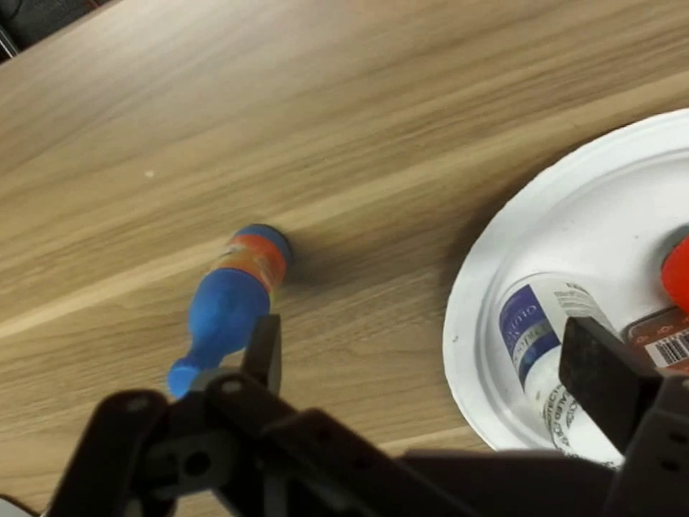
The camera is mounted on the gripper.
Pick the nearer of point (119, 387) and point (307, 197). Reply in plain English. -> It's point (307, 197).
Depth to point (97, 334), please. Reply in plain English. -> It's roughly 0.318 m from the lens.
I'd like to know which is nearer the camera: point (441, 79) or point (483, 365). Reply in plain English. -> Pretty sure it's point (441, 79).
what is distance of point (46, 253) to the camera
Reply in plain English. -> That's 0.295 m.
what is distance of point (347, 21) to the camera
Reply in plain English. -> 0.225 m, roughly.
